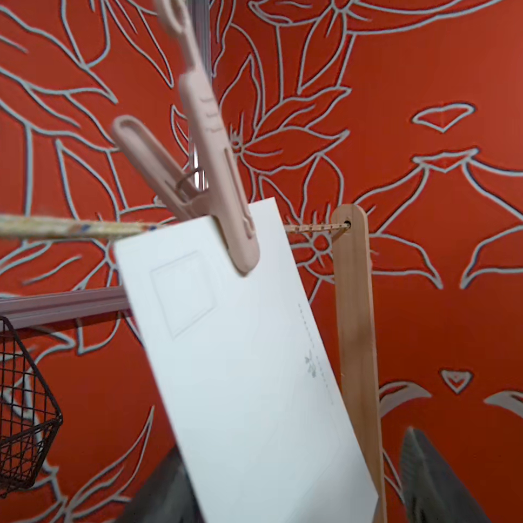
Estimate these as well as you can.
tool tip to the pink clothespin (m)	0.064
